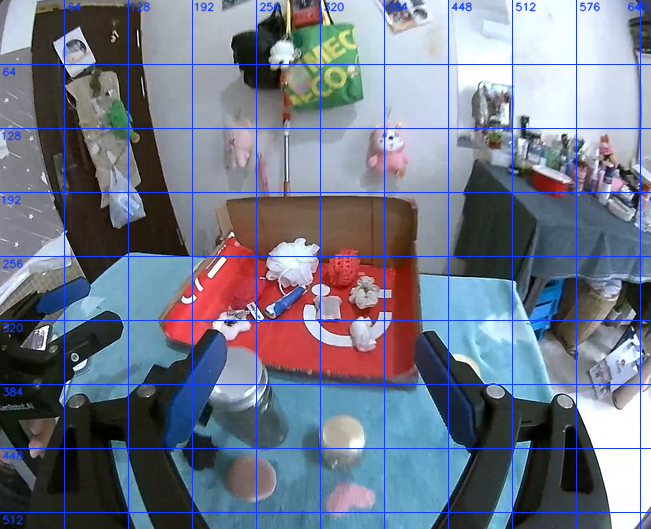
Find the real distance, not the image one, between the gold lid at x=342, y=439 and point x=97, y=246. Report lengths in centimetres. 150.2 centimeters.
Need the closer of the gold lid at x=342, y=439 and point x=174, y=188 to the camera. The gold lid at x=342, y=439.
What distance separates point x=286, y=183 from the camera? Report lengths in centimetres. 123.6 centimeters.
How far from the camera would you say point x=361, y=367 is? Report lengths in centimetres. 33.0 centimeters.
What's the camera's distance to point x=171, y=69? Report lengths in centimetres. 110.3 centimeters.
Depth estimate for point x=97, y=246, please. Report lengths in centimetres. 106.3 centimeters.
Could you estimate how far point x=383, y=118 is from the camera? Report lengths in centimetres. 110.4 centimeters.
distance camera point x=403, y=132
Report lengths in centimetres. 112.2 centimeters.
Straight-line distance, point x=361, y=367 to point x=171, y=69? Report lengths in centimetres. 175.6 centimeters.
